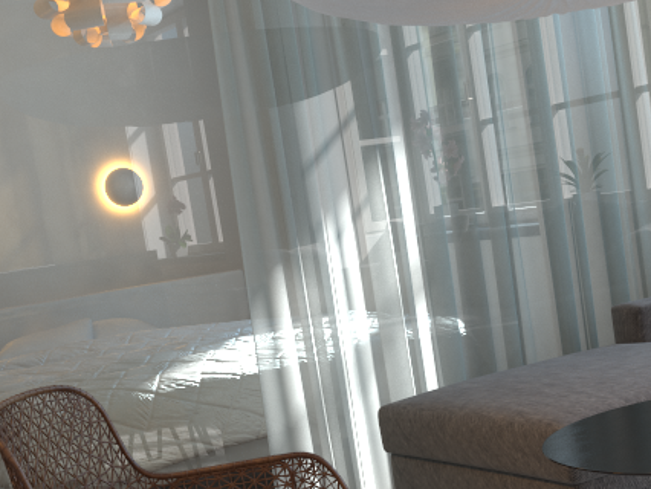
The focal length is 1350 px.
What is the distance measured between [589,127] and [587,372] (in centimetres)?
123

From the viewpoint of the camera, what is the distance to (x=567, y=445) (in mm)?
2726

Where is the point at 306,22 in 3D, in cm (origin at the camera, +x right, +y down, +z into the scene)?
(-5, -69, 430)

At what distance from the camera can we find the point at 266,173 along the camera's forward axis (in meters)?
4.22

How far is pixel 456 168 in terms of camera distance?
14.9ft

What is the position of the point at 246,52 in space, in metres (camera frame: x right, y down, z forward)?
(-0.23, -0.58, 4.20)

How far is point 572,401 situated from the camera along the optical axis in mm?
3505

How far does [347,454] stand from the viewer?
4296mm

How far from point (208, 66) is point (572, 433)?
182 centimetres

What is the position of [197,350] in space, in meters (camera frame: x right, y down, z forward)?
(-0.38, 0.32, 4.09)

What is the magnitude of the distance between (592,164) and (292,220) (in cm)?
120

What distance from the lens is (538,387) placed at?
148 inches

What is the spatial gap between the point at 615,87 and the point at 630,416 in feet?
7.16

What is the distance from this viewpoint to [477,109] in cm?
458

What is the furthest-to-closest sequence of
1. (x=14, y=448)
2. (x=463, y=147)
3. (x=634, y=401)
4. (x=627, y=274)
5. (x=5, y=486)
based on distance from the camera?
(x=627, y=274) → (x=463, y=147) → (x=5, y=486) → (x=634, y=401) → (x=14, y=448)

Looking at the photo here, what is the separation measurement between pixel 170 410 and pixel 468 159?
1317 mm

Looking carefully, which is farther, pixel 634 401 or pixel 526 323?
pixel 526 323

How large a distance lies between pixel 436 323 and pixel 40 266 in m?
1.30

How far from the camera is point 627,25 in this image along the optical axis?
4893 millimetres

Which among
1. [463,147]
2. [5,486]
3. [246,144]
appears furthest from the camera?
[463,147]

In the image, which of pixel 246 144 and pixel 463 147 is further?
pixel 463 147

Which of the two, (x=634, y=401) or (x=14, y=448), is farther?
(x=634, y=401)

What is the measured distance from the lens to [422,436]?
388 centimetres
